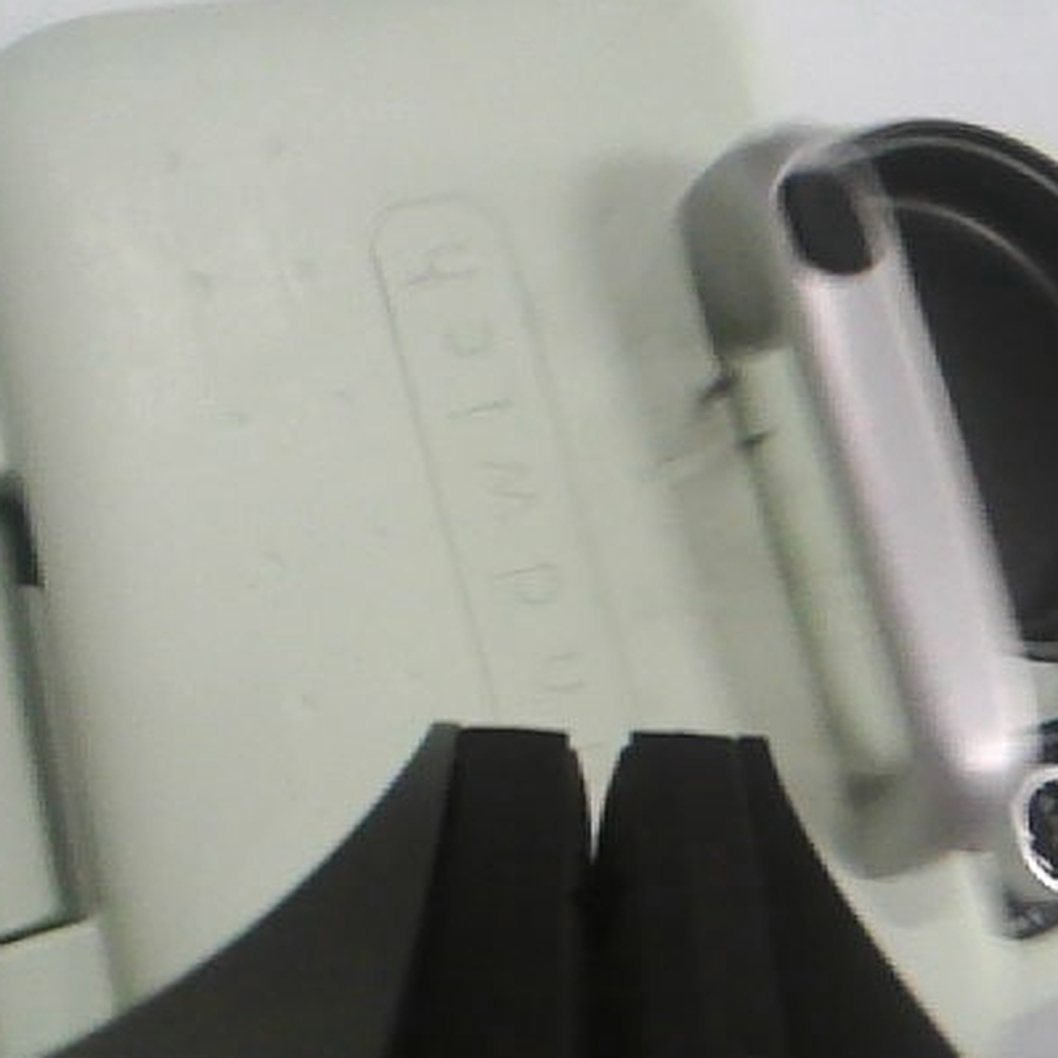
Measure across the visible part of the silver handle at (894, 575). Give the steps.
Real span ≈ 13.7 cm
Edge pixels: (762, 142), (977, 847)
Span in pixels = √((977 − 762)² + (847 − 142)²) = 737 px
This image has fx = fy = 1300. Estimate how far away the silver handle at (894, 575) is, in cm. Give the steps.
Depth = focal length × real span ÷ span in pixels = 1300 × 13.7 ÷ 737 = 24.2 cm
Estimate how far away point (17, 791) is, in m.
0.228
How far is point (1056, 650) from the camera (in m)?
0.357
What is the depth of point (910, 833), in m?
0.235
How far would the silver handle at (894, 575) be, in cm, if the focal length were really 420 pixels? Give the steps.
Depth = focal length × real span ÷ span in pixels = 420 × 13.7 ÷ 737 = 7.8 cm
